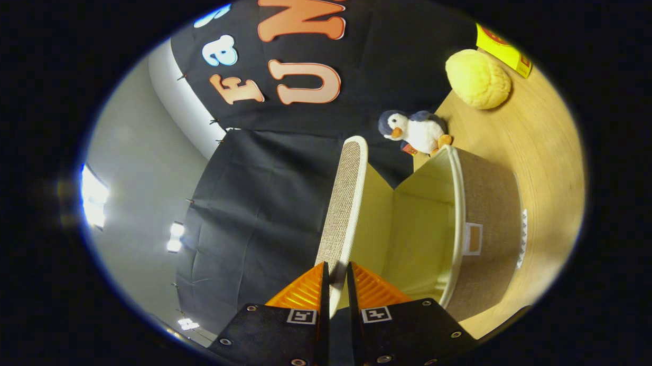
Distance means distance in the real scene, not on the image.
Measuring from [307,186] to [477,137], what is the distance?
2.790ft

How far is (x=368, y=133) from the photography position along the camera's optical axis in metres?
0.880

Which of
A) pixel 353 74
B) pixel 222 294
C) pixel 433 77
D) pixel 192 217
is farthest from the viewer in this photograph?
pixel 192 217

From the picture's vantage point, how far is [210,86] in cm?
69.7

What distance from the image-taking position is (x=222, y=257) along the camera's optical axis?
2.909ft

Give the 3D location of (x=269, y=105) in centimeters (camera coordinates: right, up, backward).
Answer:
(-31.9, 49.8, -83.9)

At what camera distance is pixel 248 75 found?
1.979 ft

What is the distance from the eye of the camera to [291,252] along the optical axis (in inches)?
33.41

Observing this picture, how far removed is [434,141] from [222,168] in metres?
1.333

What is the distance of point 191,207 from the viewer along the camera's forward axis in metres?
1.086

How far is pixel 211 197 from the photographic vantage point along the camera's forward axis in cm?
108.0

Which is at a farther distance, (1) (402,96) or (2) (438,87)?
(1) (402,96)

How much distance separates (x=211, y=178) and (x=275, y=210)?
26.89 inches

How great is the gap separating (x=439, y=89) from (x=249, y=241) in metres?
1.265

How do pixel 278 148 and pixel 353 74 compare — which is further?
pixel 278 148

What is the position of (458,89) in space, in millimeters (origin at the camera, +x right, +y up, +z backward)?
(259, 223, -219)

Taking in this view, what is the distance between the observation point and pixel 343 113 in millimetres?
788
